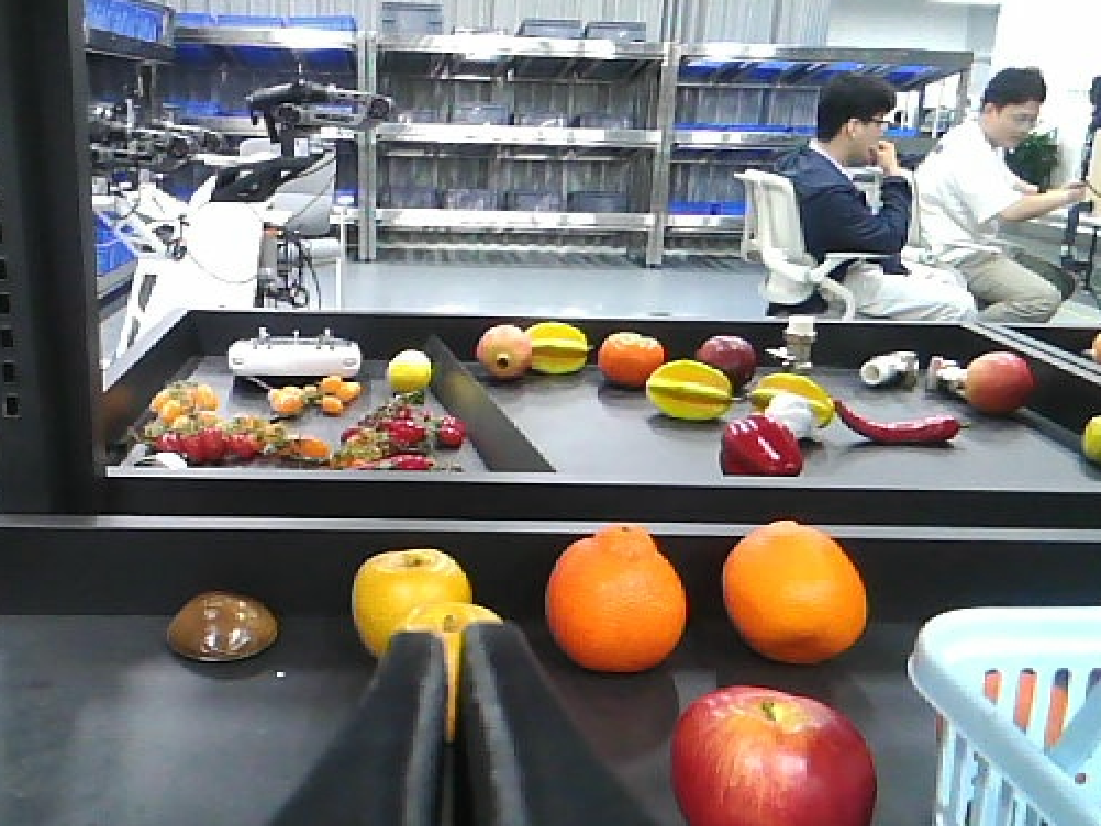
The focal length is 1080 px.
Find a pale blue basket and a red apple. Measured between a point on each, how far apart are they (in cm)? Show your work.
Pale blue basket: pixel (1040, 816), depth ≈ 38.2 cm
Red apple: pixel (770, 783), depth ≈ 51.4 cm
Gap in the image plane ≈ 6.4 cm
Depth gap = 51.4 - 38.2 = 13.2 cm
Straight-line distance = √(gap in the image plane² + depth gap²) = √(6.4² + 13.2²) = 14.7 cm
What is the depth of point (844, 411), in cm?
127.6
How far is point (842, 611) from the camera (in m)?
0.73
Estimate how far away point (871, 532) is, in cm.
82.9
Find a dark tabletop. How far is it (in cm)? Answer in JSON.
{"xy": [42, 807], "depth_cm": 58.0}
